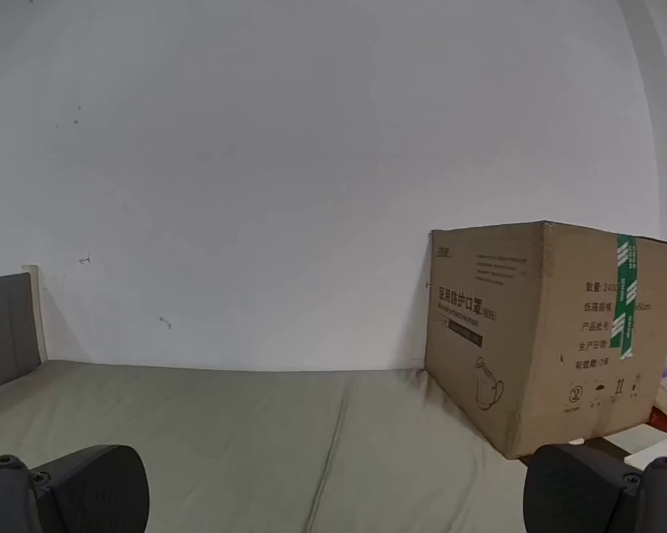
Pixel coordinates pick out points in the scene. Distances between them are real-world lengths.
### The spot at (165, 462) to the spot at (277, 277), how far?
26.9 in

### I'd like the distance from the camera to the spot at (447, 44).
42.4 in

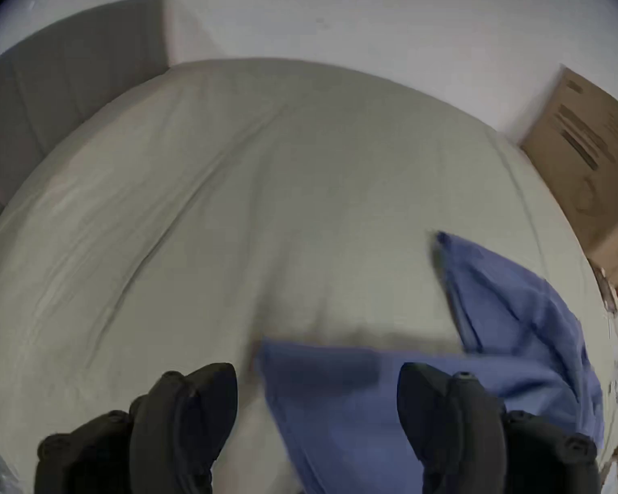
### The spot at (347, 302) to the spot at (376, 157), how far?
7.8 in

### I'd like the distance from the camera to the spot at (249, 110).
12.2 in

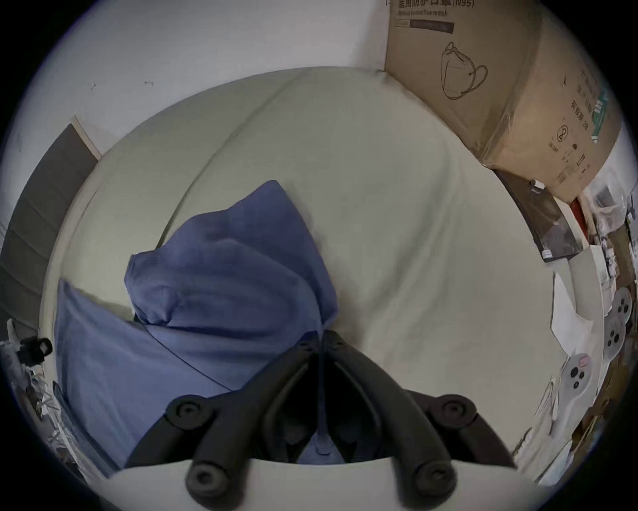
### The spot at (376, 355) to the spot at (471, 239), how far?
5.3 in

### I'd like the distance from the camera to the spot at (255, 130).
8.7 in

